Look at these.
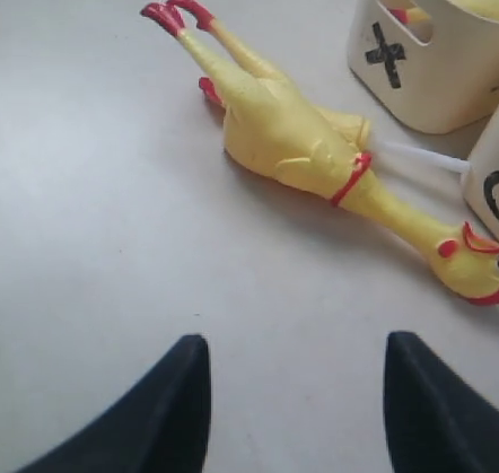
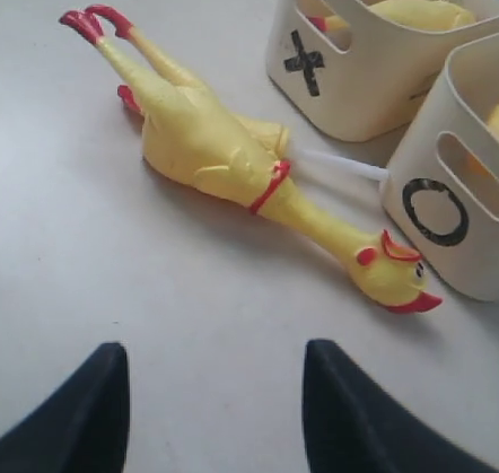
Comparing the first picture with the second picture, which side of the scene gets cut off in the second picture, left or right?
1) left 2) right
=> 1)
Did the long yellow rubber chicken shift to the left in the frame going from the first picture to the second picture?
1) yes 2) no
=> 1)
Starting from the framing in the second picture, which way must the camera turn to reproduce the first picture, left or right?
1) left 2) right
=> 1)
